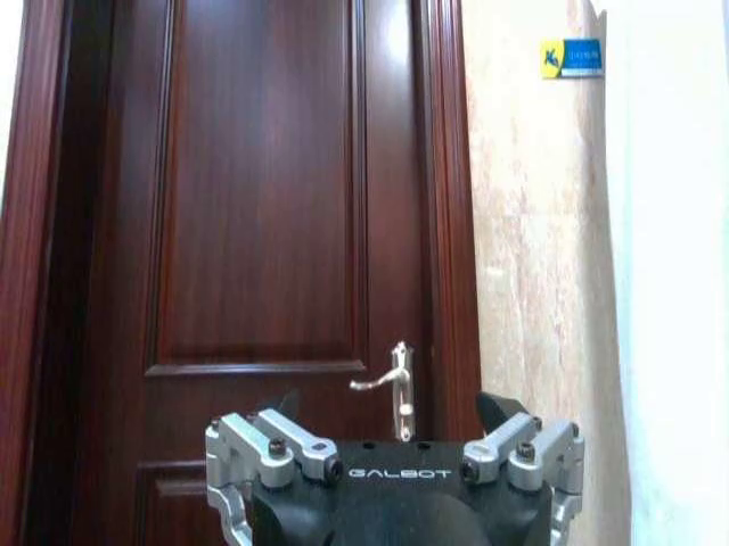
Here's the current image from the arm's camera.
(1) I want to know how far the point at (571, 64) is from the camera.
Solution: About 73.2 centimetres.
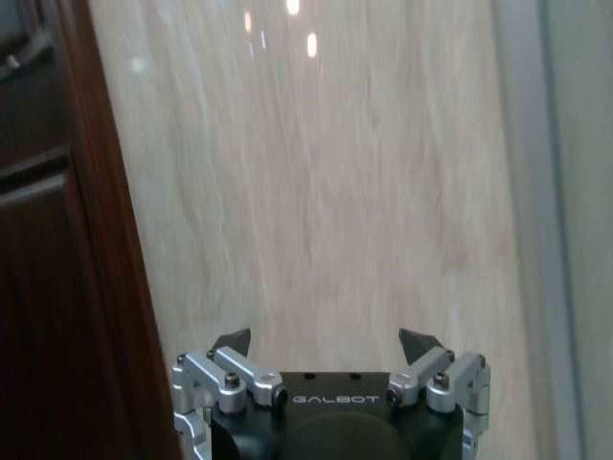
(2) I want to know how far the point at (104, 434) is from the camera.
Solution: About 61.4 centimetres.
